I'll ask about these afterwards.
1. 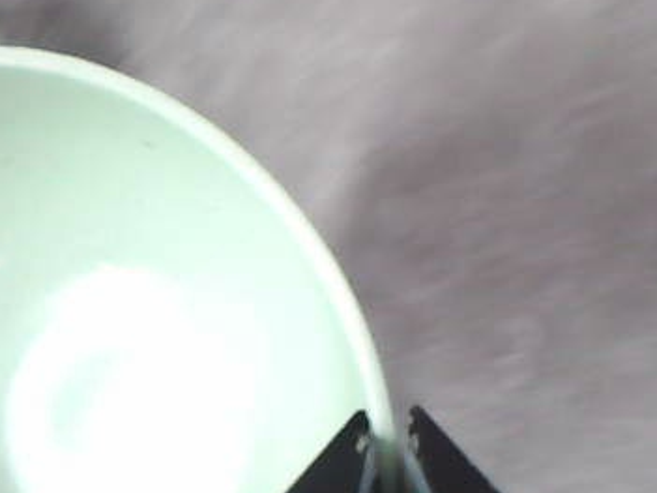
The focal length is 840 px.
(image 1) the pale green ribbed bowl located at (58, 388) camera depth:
18 cm.
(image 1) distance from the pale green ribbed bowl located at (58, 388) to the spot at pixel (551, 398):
15 cm.
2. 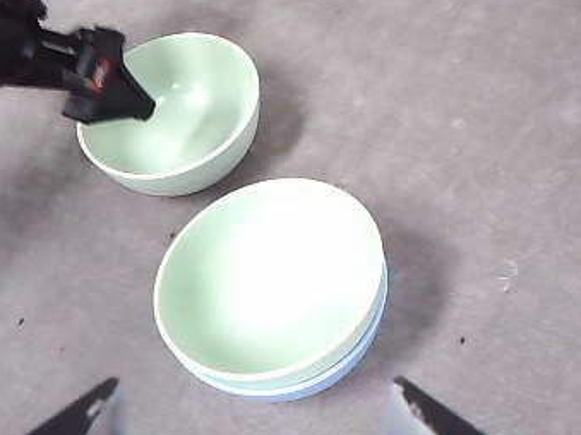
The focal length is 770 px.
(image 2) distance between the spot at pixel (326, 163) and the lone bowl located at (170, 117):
13 cm.
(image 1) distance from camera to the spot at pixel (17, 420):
18 cm.
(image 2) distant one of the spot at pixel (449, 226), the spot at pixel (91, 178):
The spot at pixel (91, 178).
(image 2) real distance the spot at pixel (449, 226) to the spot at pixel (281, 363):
15 cm.
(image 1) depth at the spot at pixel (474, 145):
30 cm.
